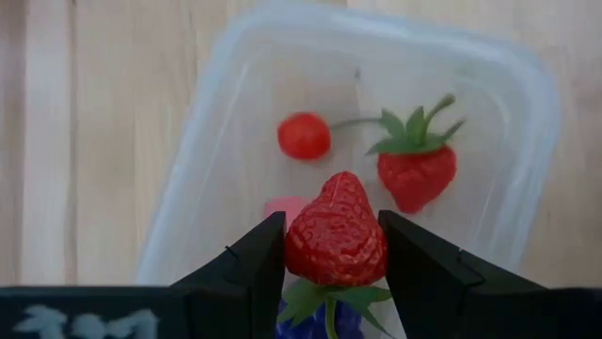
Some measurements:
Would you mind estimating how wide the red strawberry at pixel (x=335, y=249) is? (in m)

That'd be about 0.029 metres.

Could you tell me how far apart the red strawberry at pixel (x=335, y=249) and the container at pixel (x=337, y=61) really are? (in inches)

approx 4.5 inches

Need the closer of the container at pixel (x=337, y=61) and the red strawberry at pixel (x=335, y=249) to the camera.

The red strawberry, I think.

